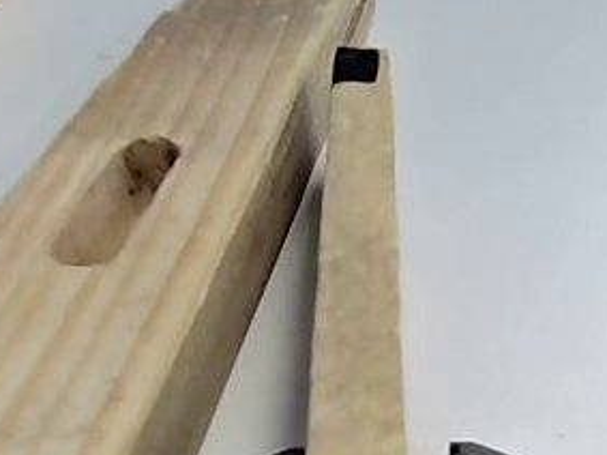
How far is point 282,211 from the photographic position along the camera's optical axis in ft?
0.439

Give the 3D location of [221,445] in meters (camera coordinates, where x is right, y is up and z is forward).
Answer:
(-0.014, -0.035, 0.105)

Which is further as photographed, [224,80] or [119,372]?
[224,80]

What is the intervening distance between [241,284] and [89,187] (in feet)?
0.097

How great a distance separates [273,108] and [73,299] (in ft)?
0.174

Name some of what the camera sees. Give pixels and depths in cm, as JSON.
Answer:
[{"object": "loose leg", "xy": [357, 404], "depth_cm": 8.2}, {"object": "crossbar", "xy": [361, 359], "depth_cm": 8.8}]

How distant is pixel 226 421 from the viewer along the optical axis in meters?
0.107

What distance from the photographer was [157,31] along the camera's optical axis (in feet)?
0.522

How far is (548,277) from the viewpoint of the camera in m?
0.123

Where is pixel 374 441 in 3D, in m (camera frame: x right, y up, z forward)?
(0.008, -0.026, 0.077)

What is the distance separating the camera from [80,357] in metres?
0.092

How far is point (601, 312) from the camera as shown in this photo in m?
0.115

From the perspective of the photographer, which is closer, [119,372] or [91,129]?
[119,372]

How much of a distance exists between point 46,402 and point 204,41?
3.57 inches

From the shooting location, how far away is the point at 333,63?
0.162 m

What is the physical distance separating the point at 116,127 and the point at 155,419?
0.207 feet

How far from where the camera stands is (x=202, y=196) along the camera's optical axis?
116 mm
